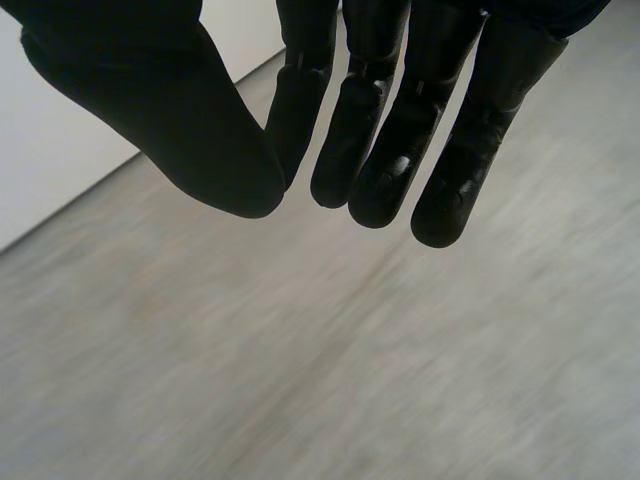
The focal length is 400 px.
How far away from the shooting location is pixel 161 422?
0.55 meters

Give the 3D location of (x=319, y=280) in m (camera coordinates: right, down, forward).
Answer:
(0.005, 0.072, 0.652)

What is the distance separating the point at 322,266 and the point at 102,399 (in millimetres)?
389

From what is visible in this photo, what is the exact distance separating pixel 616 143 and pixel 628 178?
8.6 cm

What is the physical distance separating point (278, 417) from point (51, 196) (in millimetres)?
595

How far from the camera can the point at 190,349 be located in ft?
1.99

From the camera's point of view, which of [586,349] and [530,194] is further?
[530,194]

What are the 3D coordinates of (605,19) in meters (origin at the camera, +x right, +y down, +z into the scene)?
(0.700, -0.526, 0.946)

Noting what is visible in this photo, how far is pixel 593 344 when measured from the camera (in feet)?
1.83

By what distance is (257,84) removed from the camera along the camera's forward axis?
0.95m

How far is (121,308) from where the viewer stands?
25.87 inches

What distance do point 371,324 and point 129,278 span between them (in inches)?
16.68

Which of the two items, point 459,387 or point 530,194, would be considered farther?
point 530,194

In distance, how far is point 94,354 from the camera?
24.31 inches

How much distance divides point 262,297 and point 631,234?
614 millimetres

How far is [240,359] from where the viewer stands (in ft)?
1.95

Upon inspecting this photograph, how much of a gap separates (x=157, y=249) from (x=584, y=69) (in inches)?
38.43

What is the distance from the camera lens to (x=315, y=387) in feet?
1.84

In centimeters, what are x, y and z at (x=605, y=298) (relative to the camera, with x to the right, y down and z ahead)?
(43.7, 9.4, 59.0)

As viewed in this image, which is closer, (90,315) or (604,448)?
(604,448)

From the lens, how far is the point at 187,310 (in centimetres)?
64.4
